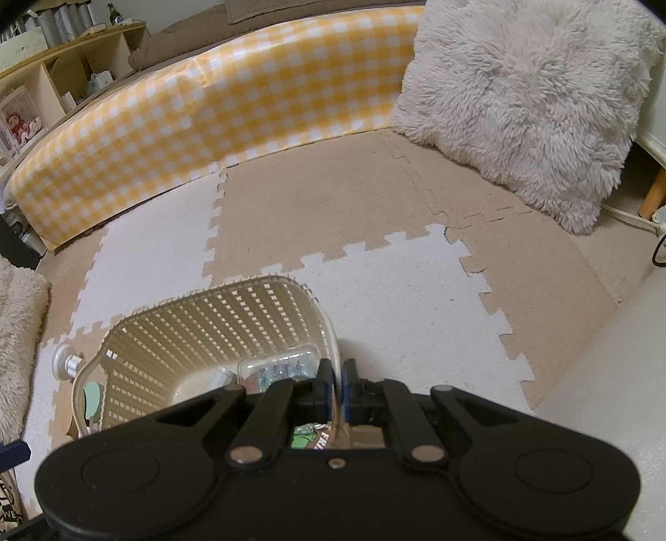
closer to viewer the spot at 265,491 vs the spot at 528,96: The spot at 265,491.
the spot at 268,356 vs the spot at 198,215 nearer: The spot at 268,356.
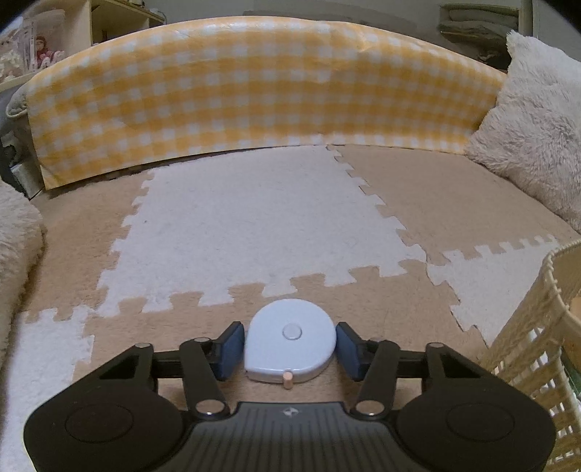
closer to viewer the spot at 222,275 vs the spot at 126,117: The spot at 222,275.
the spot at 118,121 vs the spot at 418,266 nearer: The spot at 418,266.
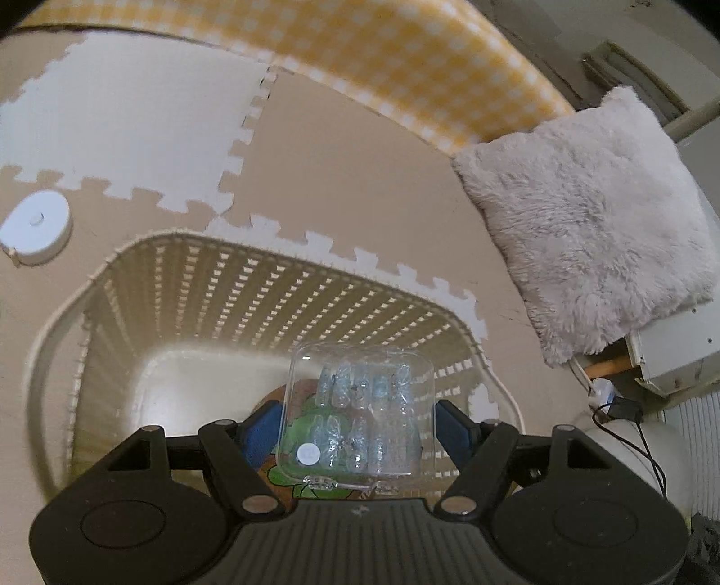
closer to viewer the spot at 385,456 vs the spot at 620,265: The spot at 385,456.
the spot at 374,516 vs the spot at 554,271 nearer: The spot at 374,516.
